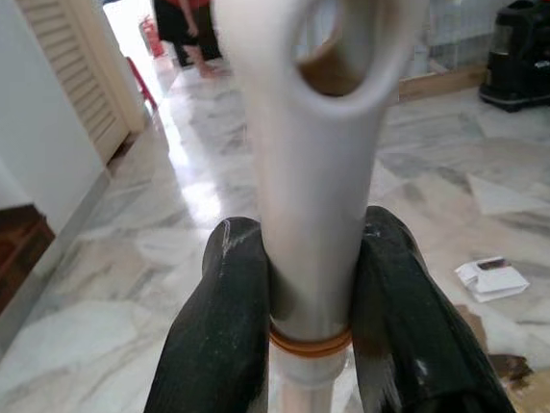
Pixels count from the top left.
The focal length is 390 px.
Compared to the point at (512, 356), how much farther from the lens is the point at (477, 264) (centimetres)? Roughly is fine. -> 21 cm.
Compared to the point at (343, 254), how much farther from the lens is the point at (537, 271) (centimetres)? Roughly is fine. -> 92 cm.
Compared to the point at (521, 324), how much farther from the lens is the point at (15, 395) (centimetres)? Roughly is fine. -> 16 cm.
